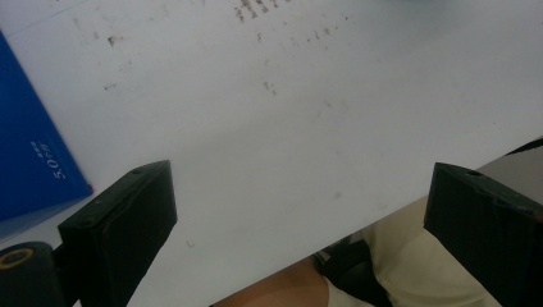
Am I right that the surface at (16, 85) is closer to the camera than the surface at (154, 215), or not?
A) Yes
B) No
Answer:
B
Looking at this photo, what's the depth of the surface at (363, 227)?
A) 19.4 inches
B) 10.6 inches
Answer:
B
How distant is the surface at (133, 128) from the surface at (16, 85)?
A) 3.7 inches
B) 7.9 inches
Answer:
A
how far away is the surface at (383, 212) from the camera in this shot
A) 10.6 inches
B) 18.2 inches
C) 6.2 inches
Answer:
A
